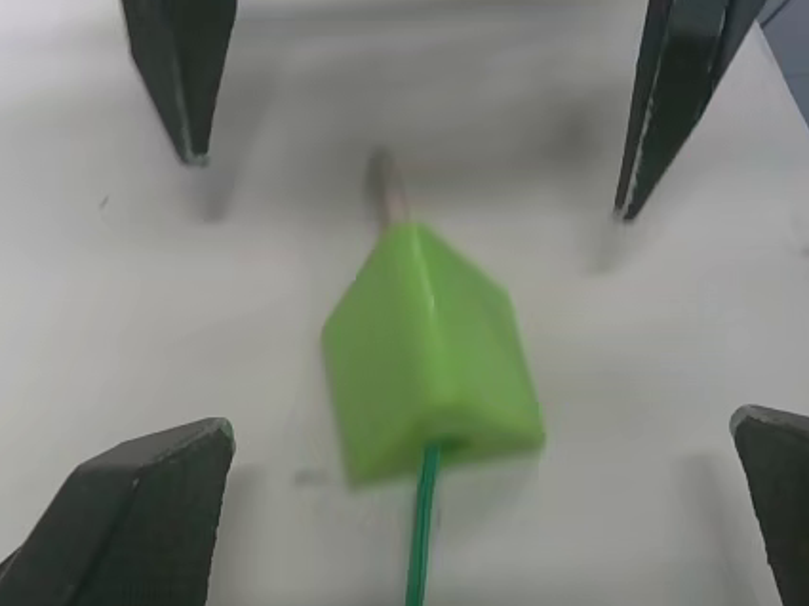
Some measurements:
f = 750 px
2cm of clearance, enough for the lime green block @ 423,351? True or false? False
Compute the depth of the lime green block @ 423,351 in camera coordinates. 10.2cm
